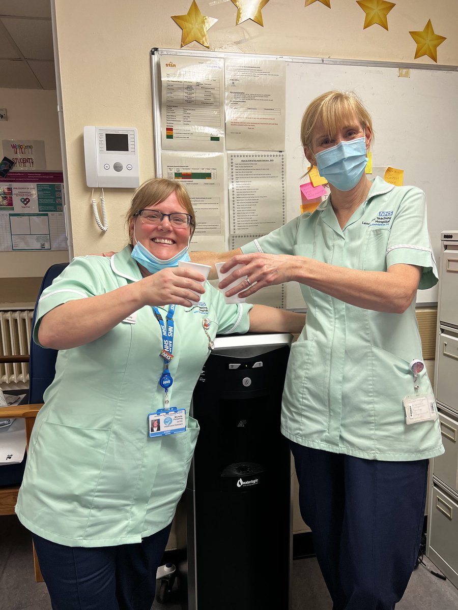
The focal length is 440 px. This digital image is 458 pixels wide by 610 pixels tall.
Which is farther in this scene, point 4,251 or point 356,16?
point 4,251

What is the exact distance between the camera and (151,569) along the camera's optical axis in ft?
4.05

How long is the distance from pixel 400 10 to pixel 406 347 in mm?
1568

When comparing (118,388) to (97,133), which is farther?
(97,133)

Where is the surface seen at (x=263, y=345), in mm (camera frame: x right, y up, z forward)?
(112, -131, 1413)

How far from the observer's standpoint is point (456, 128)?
6.59 ft

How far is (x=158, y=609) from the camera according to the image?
1763 mm

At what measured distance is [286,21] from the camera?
181 cm

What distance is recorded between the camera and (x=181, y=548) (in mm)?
1672

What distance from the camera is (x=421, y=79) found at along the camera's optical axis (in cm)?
195

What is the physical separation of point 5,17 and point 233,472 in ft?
9.71

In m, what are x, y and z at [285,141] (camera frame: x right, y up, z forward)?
(0.24, 0.69, 1.85)

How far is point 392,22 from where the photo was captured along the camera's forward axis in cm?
191

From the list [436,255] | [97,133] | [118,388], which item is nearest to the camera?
[118,388]

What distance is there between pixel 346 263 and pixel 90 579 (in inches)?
41.2

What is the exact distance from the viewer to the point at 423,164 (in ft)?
6.53

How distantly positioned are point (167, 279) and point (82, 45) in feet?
4.05

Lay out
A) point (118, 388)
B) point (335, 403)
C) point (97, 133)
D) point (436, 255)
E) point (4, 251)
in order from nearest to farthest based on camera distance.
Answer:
point (118, 388), point (335, 403), point (97, 133), point (436, 255), point (4, 251)

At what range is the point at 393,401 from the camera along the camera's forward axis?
121 cm

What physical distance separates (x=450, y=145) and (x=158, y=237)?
1.56m

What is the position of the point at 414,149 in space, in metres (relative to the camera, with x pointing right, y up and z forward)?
(0.83, 0.70, 1.97)

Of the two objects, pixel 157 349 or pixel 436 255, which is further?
pixel 436 255

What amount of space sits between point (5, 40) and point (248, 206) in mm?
2409
